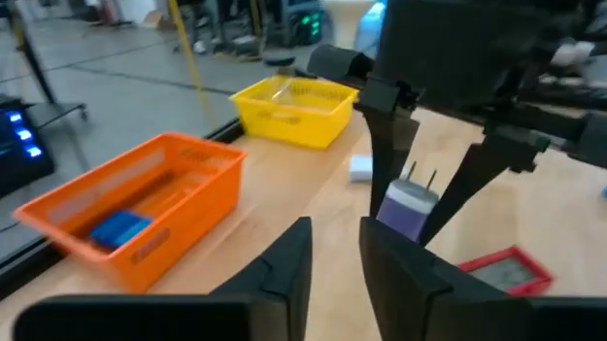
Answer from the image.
A string stretched from the point at (146,183) to the point at (209,72) would measure 349.5 cm.
Straight-line distance, the point at (395,248) to the point at (35,162): 239.7 cm.
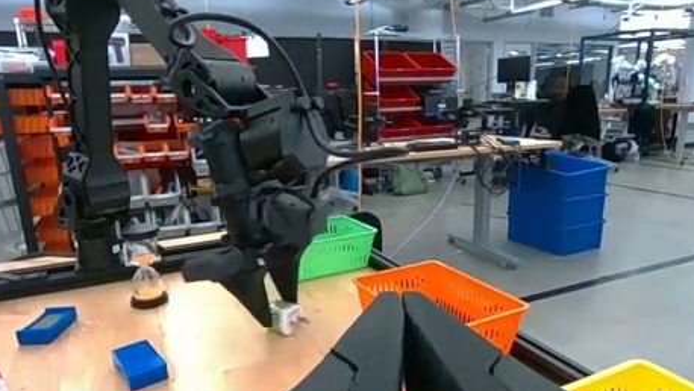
A string stretched from the point at (422,84) to the point at (693,352) would measure 201.2 cm.
Straight-line distance, the point at (526,100) to the point at (582,291): 154.3 cm.
